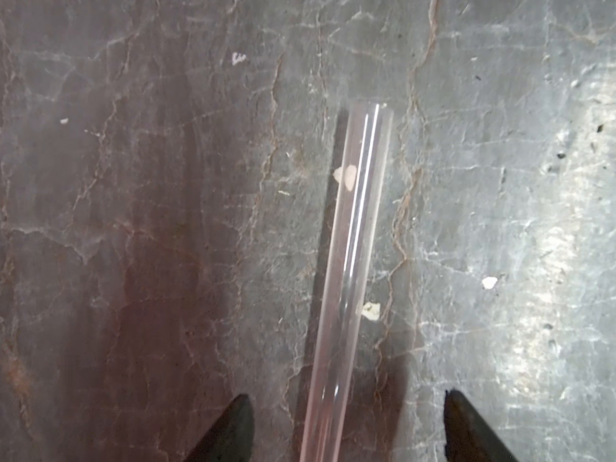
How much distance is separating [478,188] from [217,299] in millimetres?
108

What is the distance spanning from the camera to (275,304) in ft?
0.431

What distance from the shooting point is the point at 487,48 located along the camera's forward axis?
0.345ft

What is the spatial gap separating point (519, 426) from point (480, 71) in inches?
4.73

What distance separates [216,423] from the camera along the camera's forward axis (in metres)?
0.086

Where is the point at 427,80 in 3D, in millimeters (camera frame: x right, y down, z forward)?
(43, -51, 111)

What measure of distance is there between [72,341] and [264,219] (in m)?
0.101

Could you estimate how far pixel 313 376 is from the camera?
0.129 meters

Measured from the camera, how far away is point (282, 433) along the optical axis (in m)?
0.134

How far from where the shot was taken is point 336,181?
0.122 m

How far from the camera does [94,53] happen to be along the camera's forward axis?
0.478 ft

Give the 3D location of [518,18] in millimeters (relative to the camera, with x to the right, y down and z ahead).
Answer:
(72, -69, 102)

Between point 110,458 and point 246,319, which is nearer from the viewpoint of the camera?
point 246,319

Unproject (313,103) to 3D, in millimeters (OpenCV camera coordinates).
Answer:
(3, -45, 123)

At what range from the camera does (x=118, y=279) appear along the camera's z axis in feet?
0.489

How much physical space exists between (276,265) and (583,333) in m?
0.113

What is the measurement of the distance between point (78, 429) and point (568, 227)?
21.5 cm

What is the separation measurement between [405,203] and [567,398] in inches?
3.41

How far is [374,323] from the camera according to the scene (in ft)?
0.398

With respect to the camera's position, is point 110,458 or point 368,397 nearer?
point 368,397

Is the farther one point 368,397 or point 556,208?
point 368,397
